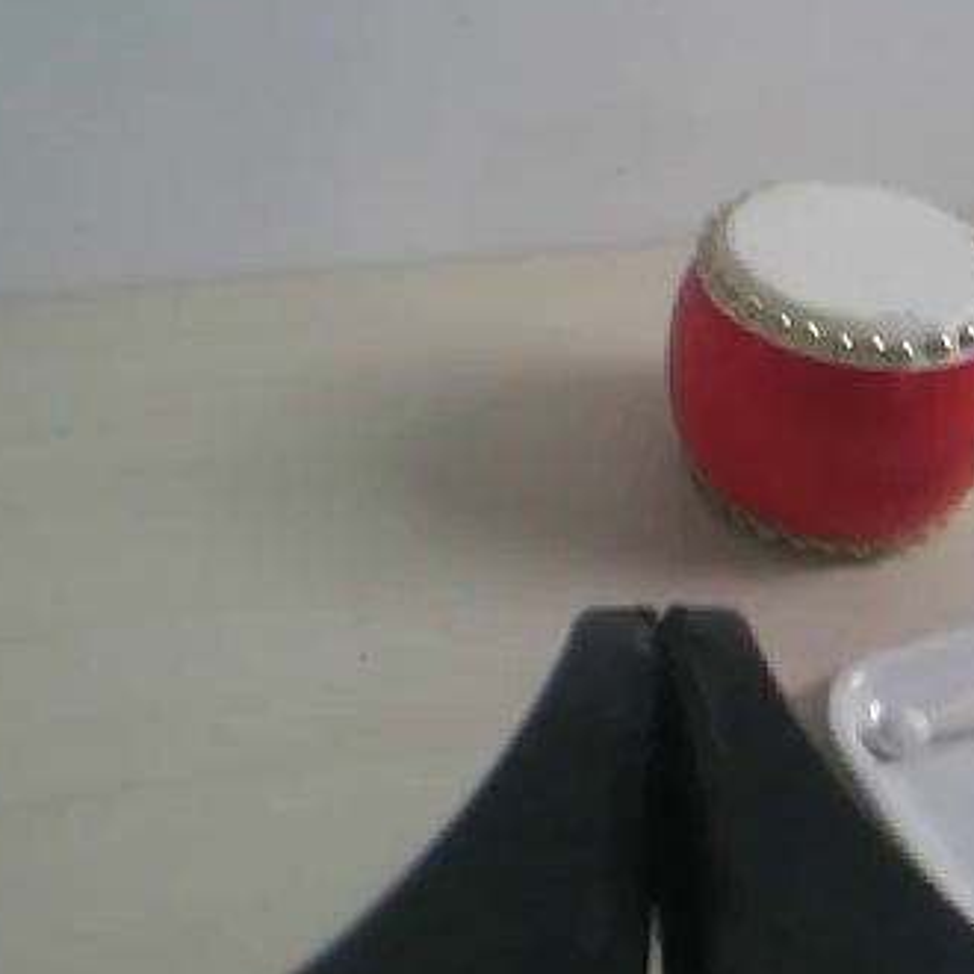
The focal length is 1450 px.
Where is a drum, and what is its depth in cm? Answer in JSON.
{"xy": [845, 320], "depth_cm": 51.2}
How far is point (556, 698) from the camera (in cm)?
9.8
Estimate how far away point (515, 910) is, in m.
0.07
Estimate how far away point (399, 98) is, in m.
0.65
